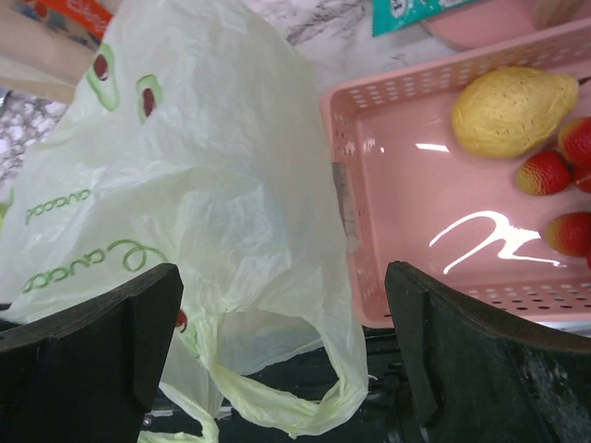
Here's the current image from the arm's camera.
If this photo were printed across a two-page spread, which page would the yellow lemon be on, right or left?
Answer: right
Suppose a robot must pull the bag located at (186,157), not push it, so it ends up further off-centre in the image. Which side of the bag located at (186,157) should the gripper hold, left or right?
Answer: left
